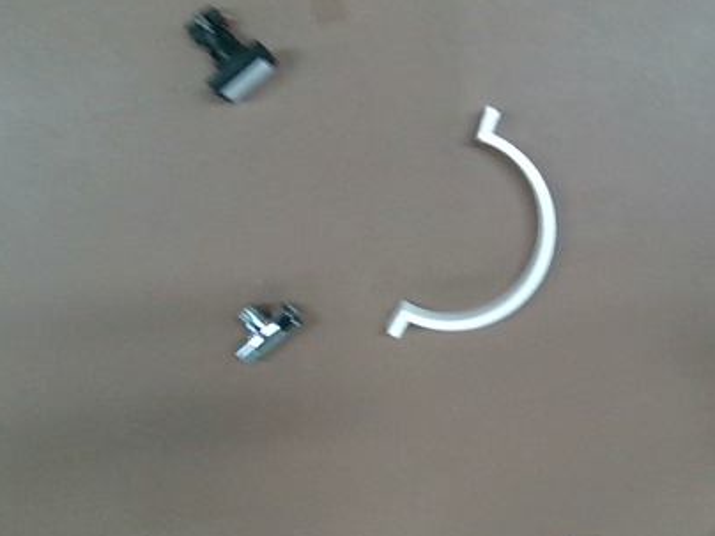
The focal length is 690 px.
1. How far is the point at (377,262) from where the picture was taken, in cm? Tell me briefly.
From where the picture was taken, the point at (377,262) is about 56.3 cm away.
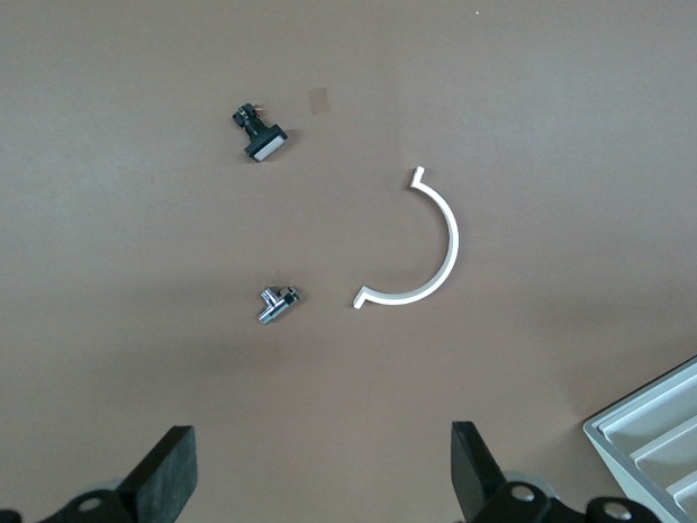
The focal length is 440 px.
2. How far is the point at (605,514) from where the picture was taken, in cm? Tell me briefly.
From where the picture was taken, the point at (605,514) is about 9.2 cm away.
